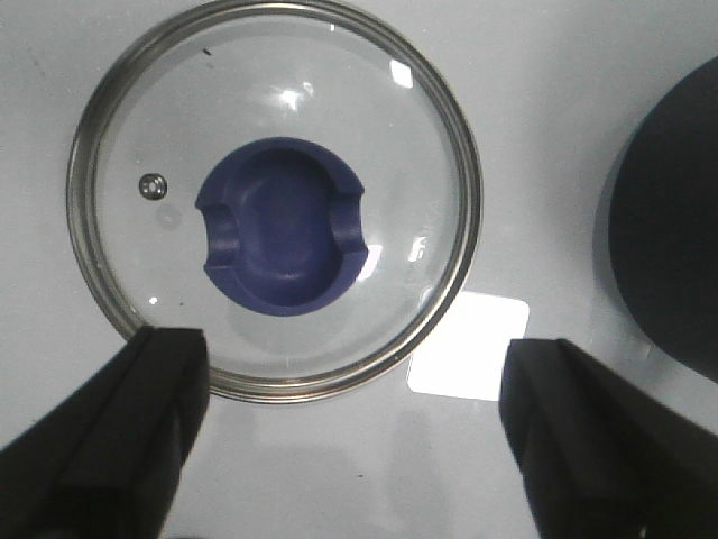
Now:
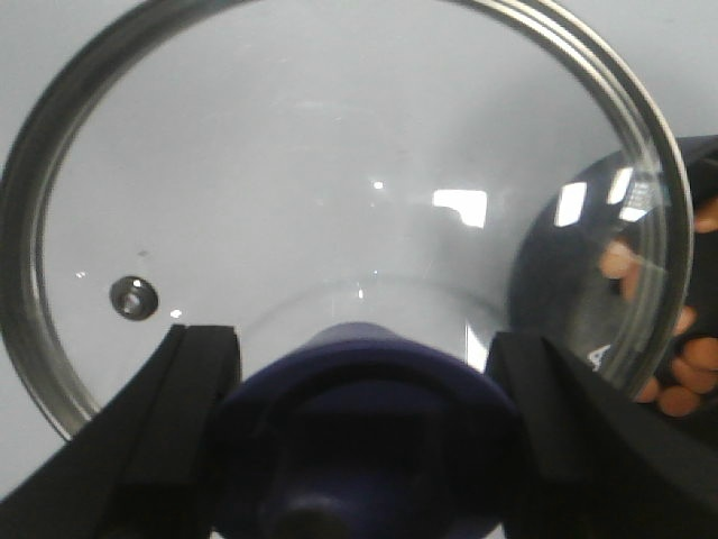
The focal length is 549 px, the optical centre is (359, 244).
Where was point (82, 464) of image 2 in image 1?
on the gripper
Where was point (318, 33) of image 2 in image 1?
out of view
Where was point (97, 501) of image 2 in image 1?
on the gripper
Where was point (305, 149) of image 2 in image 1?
out of view
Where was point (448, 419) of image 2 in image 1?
moved
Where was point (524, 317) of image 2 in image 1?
[623, 216]
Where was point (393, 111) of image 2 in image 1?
out of view
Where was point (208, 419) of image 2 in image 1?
on the gripper
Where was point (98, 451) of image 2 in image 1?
on the gripper
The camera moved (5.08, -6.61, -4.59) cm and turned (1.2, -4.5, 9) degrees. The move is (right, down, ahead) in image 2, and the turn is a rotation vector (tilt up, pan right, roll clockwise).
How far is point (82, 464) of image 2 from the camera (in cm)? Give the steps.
Same point in image 1: it moves with the camera, so can't triangulate
Depth ≈ 7.2 cm
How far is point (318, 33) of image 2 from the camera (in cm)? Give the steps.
Same point in image 1: out of view, so can't triangulate
Depth ≈ 27.5 cm
